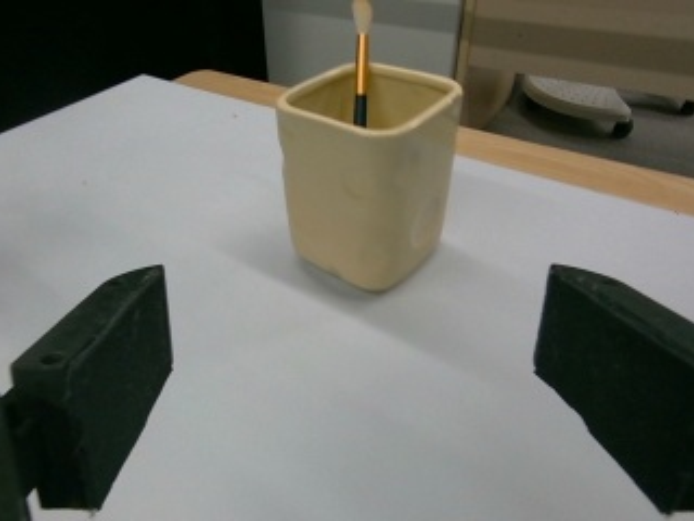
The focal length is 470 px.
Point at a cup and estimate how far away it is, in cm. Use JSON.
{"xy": [371, 174], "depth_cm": 22.9}
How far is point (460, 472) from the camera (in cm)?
20.3
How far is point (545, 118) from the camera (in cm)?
179.2
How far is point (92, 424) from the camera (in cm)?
6.8
